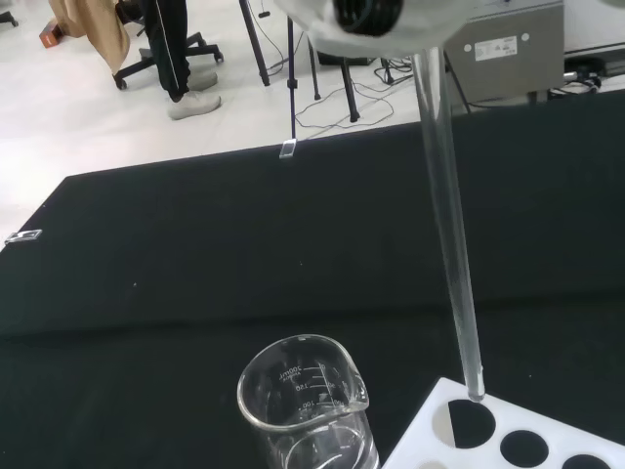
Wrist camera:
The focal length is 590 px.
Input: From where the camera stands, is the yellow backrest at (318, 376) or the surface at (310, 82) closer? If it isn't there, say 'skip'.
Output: skip
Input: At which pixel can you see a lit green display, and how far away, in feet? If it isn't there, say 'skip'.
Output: skip
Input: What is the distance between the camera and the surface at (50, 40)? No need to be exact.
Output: The camera is 15 ft from the surface at (50, 40).
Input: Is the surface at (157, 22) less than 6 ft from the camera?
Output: No
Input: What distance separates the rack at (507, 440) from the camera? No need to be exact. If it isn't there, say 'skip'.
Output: Roughly 1 ft.
